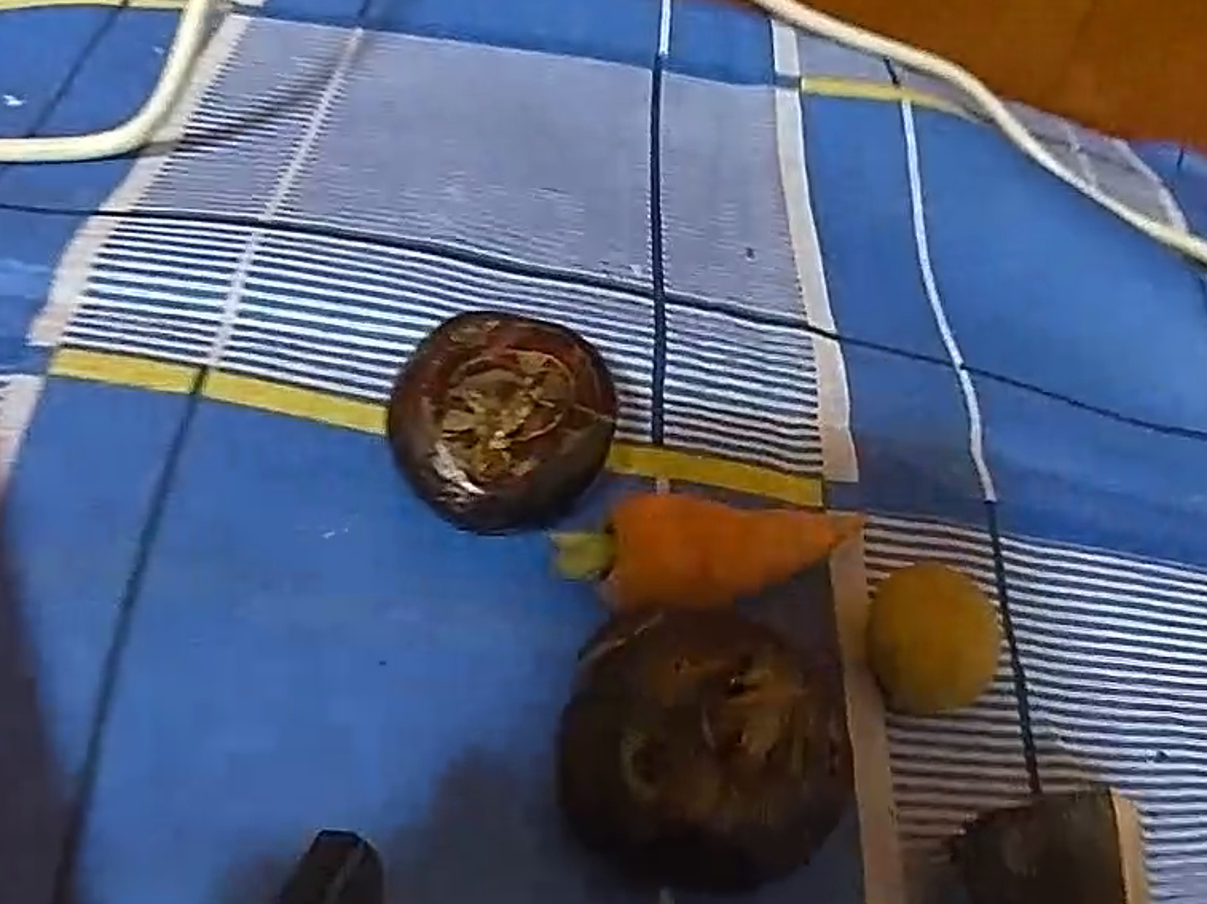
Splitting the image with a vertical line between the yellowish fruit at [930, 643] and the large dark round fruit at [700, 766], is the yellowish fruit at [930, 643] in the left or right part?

right

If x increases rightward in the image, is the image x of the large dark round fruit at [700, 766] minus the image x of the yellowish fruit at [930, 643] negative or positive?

negative

